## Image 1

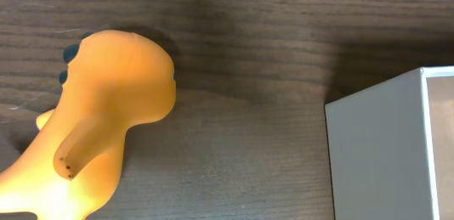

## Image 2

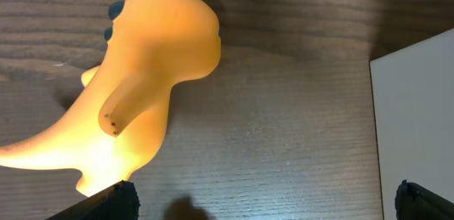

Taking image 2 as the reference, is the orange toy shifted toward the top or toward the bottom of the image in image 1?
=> Toward the bottom.
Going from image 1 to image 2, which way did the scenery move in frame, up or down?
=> Up.
